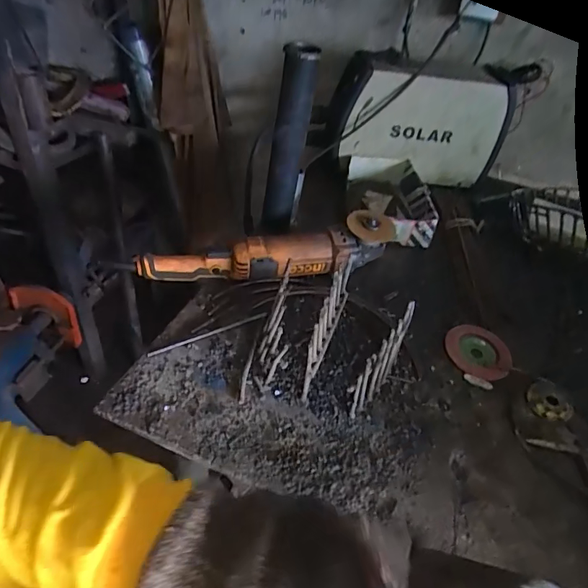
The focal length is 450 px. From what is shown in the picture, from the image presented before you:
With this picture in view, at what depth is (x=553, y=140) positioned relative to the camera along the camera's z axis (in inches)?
40.44

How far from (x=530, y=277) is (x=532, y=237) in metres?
0.10

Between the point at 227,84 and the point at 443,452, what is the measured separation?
1.28 m

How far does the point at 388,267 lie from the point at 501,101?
39.3 cm

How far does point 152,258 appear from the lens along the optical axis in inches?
23.67

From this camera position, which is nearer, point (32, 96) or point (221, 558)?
point (221, 558)

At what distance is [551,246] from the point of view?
842 mm

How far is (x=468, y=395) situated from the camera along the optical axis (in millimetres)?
581

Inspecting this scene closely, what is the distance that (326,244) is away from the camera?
66.5cm

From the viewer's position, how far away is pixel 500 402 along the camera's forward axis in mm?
573

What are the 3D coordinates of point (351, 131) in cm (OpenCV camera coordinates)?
(11.3, -32.0, 87.7)

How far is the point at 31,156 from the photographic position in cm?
98.7

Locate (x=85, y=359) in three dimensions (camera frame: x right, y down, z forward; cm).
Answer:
(-63.8, 20.0, 136.3)

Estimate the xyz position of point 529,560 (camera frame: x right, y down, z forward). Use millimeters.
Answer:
(225, 255, 426)

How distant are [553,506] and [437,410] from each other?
0.494ft

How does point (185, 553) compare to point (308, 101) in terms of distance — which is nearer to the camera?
point (185, 553)

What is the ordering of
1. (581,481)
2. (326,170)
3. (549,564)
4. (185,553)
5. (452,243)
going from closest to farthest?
(185,553) → (549,564) → (581,481) → (452,243) → (326,170)

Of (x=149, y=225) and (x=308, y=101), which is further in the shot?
(x=149, y=225)

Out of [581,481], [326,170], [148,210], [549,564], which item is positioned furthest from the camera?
[148,210]

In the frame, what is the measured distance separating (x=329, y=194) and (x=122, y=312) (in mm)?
941

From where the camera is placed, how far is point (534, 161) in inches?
41.85

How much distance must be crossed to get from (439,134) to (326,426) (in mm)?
667

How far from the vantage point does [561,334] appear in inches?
26.80
